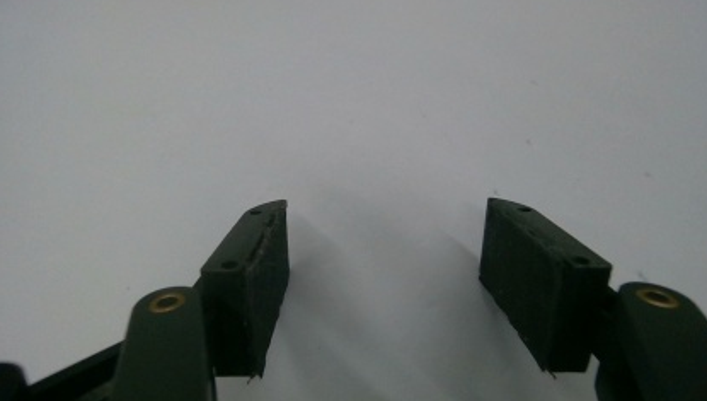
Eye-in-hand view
Question: In this picture, how far from the camera is the surface at (x=590, y=209)?
Answer: About 4.6 inches.

Question: camera distance: the surface at (x=520, y=142) less than the surface at (x=505, y=384)?
Answer: No.

Question: Which one is farther, camera-wise: the surface at (x=201, y=16) or the surface at (x=41, y=360)?
Answer: It's the surface at (x=201, y=16).

